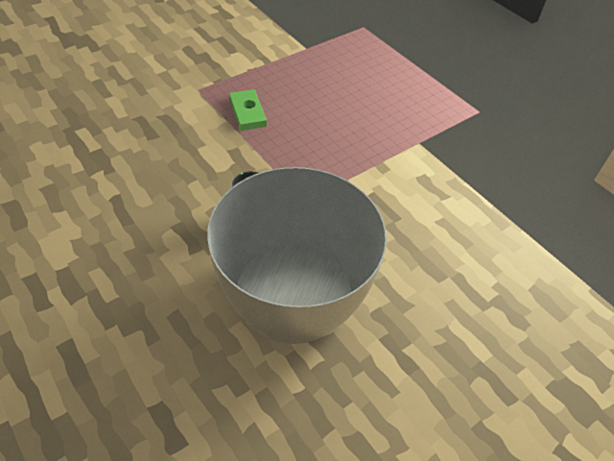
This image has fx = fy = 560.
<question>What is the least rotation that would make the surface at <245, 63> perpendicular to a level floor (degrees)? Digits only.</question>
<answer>90</answer>
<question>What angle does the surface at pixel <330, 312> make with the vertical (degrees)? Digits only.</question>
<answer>4</answer>
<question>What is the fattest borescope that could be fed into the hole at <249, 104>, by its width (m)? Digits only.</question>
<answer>0.019</answer>
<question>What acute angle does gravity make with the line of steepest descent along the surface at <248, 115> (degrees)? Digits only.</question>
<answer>90</answer>
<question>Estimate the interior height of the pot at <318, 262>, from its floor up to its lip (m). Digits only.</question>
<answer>0.106</answer>
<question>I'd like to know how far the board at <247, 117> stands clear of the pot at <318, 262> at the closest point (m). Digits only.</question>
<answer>0.205</answer>
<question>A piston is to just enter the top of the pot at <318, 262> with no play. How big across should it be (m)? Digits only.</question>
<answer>0.169</answer>
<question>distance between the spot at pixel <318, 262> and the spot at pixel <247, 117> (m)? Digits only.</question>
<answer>0.264</answer>
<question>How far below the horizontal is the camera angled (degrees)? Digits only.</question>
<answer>51</answer>
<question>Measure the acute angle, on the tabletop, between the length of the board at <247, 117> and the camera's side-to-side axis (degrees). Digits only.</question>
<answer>73</answer>
